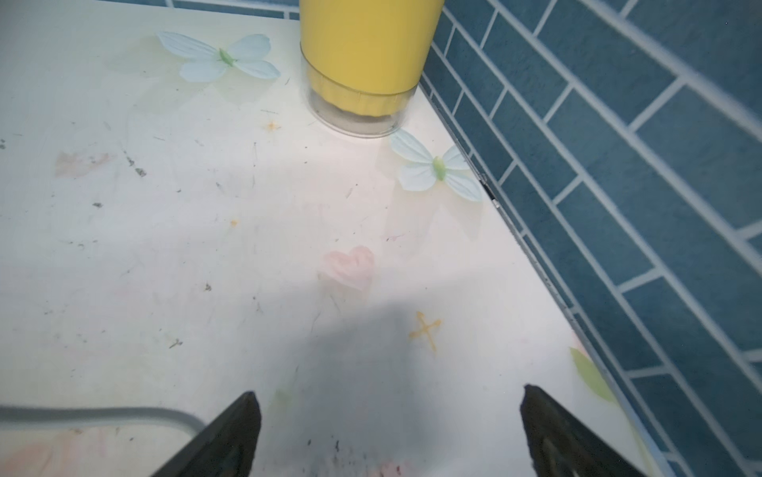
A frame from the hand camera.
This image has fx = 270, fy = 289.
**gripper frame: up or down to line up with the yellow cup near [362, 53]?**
Go up.

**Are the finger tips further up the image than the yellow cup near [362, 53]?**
No.

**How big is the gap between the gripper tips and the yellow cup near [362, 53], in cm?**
The gap is 21.6 cm.

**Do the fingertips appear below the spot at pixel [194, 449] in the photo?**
No.

